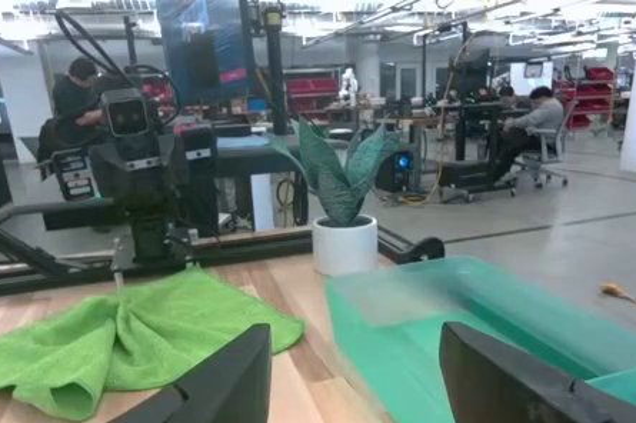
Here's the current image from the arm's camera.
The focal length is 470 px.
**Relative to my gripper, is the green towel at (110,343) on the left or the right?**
left

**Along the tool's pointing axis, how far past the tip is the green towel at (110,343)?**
around 32.5 centimetres

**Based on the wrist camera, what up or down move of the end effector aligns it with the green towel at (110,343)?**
19.4 centimetres down

